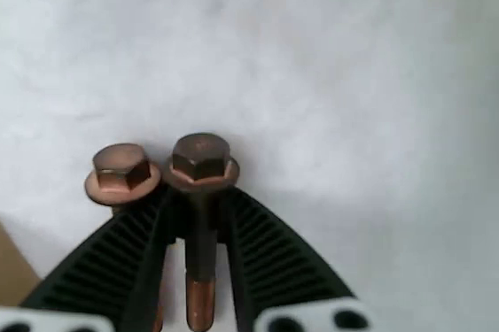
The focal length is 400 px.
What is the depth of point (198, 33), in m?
0.110
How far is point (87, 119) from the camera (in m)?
0.122
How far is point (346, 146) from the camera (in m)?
0.121
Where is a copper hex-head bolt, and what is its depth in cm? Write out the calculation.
Pixel: (123, 175)
Edge pixels: (85, 185), (152, 163)
Span in the image = sqrt((152 - 85)^2 + (185 - 163)^2) = 71 px
True span ≈ 1.9 cm
Depth = focal length * true span / span in the image = 400 * 1.9 / 71 = 10.7 cm
